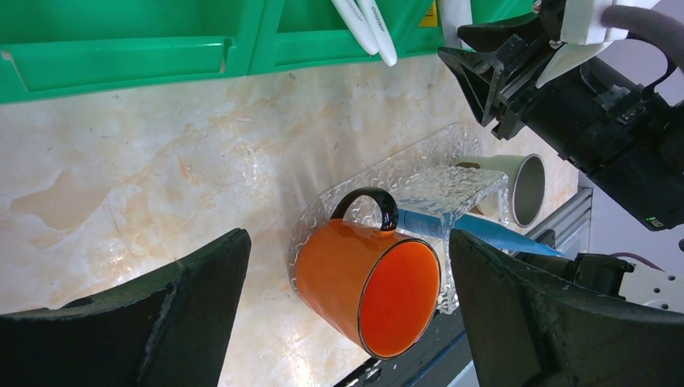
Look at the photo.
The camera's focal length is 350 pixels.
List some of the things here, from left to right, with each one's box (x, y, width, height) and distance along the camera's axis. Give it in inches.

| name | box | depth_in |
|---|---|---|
| green plastic bin | [0, 0, 265, 102] | 5.5 |
| green plastic bin | [249, 0, 195, 74] | 8.2 |
| orange mug | [295, 187, 145, 173] | 11.3 |
| white plastic utensil | [332, 0, 48, 56] | 9.3 |
| white plastic utensil | [357, 0, 41, 67] | 9.7 |
| blue plastic object | [398, 209, 166, 47] | 10.4 |

